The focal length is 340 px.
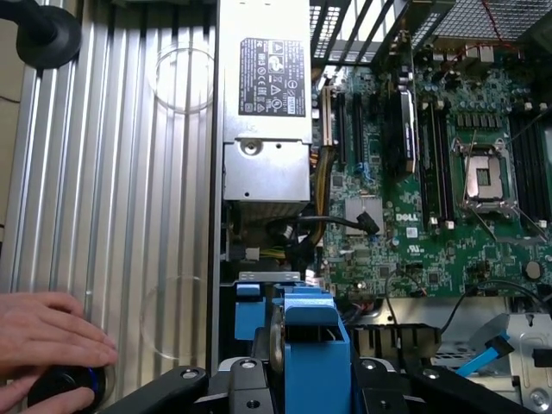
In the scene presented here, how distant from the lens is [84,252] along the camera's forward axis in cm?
39.5

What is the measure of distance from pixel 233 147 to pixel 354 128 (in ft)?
0.710

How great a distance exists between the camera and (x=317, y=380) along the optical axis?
3.68 inches

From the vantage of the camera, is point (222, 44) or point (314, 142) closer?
point (222, 44)

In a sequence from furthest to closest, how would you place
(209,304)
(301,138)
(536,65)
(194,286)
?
(536,65)
(194,286)
(301,138)
(209,304)

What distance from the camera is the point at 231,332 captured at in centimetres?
24.7

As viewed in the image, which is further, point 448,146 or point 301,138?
point 448,146

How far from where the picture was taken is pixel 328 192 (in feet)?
1.050

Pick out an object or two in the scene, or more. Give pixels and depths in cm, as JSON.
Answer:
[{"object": "ribbed counter", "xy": [130, 172], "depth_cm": 41.4}]

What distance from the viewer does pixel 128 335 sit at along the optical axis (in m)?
0.384

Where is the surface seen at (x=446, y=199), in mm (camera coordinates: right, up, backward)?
(204, 14, -403)

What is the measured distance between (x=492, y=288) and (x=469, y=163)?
0.501 feet

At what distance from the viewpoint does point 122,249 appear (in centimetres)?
39.9

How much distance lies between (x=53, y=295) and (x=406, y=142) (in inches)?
15.82

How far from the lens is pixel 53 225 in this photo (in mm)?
397

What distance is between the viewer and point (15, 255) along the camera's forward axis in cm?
38.8

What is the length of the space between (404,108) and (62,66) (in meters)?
0.420

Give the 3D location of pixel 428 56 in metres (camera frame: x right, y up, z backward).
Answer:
(0.194, 0.196, -0.427)
